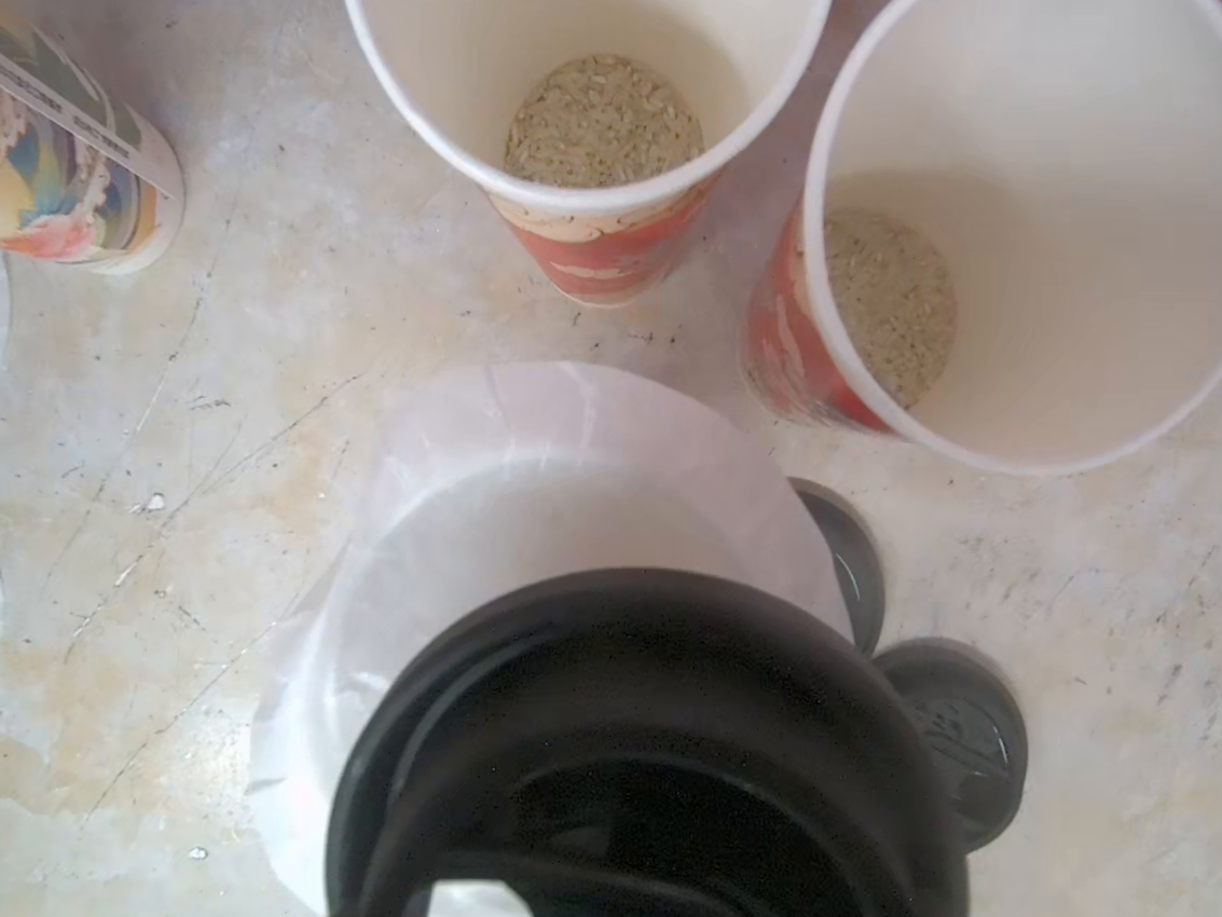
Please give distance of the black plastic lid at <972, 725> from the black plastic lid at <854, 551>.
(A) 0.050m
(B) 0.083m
(B)
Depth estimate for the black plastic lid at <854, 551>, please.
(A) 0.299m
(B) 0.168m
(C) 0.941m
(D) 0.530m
(A)
